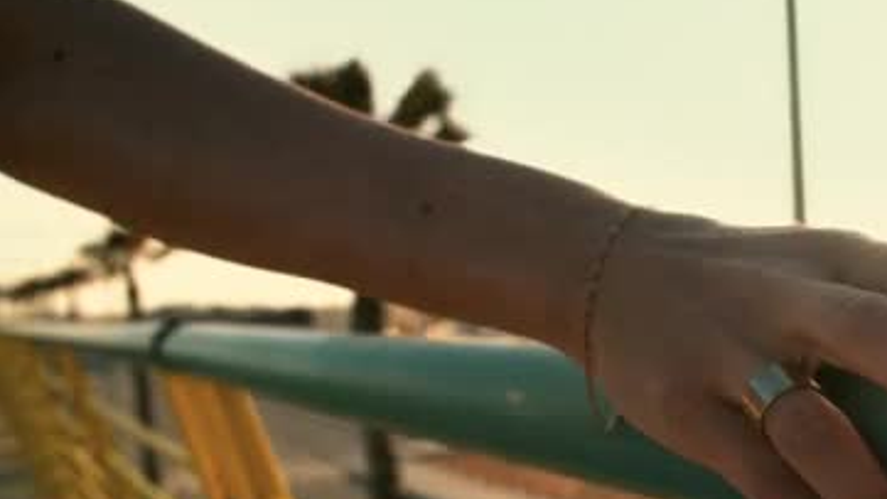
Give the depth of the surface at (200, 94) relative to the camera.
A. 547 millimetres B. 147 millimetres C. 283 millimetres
A
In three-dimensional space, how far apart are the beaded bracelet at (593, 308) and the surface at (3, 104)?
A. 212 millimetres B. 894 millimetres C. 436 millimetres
A
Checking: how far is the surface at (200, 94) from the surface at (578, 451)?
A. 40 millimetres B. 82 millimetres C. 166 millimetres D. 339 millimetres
C
